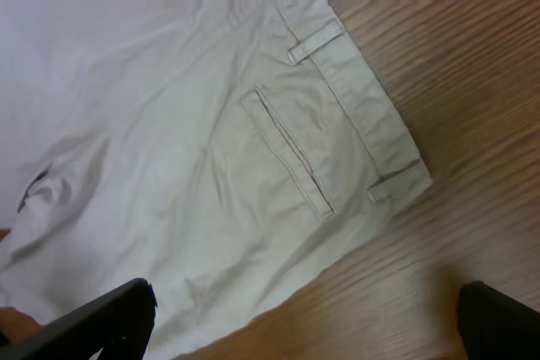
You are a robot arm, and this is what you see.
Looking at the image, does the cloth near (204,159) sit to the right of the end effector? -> no
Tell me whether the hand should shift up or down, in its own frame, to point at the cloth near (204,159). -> down
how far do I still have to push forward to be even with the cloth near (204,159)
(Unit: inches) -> 10
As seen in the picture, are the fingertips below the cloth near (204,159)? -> yes
